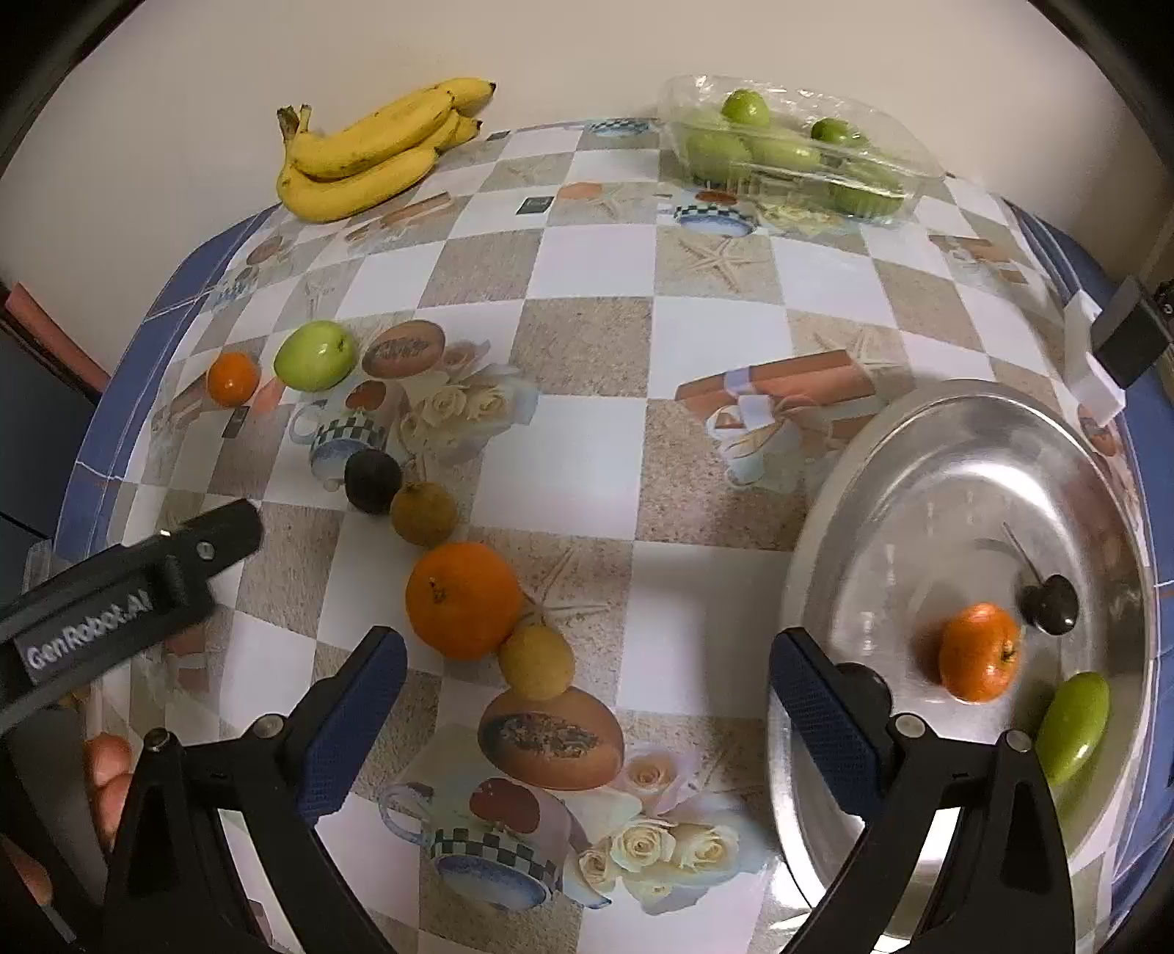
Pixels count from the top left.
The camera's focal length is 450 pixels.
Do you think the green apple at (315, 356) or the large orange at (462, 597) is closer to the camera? the large orange
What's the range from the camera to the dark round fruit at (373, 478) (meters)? 0.174 meters
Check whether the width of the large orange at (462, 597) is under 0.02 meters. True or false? false
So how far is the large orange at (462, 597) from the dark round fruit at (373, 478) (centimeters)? 7.5 centimeters
